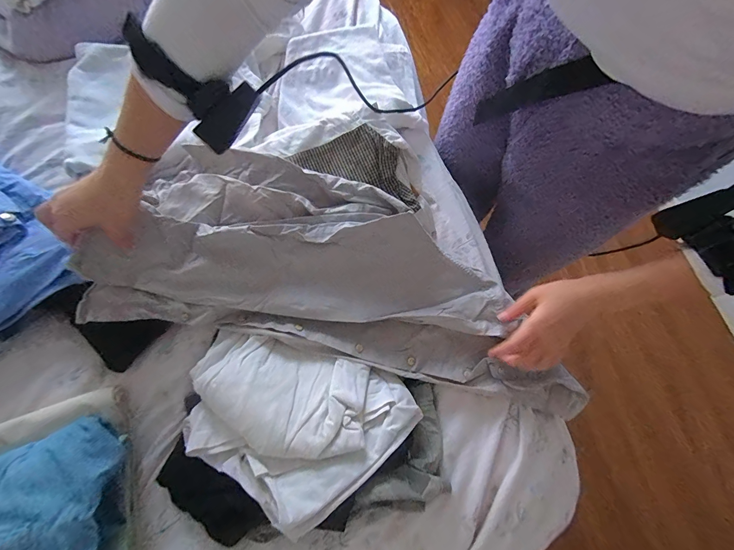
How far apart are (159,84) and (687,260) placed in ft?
1.79

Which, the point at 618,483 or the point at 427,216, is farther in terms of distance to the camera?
the point at 618,483

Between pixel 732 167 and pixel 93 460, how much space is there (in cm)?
80.4

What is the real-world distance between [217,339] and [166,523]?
0.24 meters

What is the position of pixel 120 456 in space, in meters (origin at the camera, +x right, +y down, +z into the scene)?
(-0.284, 0.209, 0.392)

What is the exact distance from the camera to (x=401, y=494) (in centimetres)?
42.4

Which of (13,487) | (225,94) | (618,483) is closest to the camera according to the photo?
(225,94)

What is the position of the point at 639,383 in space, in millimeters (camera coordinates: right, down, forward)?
(1021, 408, 1279)

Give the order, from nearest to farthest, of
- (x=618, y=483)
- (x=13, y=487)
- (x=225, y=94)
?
(x=225, y=94) < (x=13, y=487) < (x=618, y=483)

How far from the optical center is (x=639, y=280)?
0.39m

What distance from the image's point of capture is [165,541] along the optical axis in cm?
43.0

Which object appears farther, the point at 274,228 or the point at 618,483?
the point at 618,483

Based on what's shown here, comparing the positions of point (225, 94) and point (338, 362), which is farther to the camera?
point (338, 362)

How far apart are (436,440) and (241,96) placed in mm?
472

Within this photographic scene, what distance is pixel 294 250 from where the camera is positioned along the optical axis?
47.9 cm

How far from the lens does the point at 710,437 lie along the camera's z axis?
1.09 meters

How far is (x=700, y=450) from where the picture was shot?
107.2 centimetres

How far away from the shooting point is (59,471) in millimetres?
371

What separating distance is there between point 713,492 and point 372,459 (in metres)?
1.22

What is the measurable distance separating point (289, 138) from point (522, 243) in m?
0.42

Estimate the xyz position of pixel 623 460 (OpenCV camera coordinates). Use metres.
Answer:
(0.863, 0.627, 1.148)

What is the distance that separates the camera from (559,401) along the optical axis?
508 mm

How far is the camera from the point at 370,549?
1.432ft
